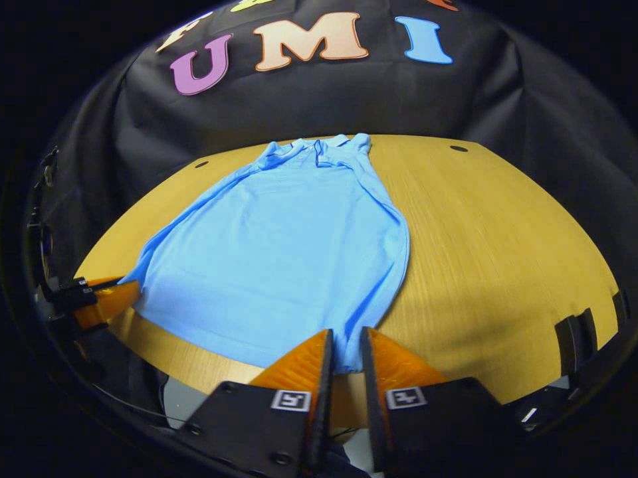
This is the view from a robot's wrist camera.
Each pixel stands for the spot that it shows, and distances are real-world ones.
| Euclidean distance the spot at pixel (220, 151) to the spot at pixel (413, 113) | 28 inches. |
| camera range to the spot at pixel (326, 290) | 7 inches. |
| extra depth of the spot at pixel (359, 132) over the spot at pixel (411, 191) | 13 inches. |
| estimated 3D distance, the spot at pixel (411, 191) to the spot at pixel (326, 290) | 9 inches. |
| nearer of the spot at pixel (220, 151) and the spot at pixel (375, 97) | The spot at pixel (375, 97). |
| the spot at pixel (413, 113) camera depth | 21 inches. |
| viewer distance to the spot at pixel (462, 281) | 6 inches. |
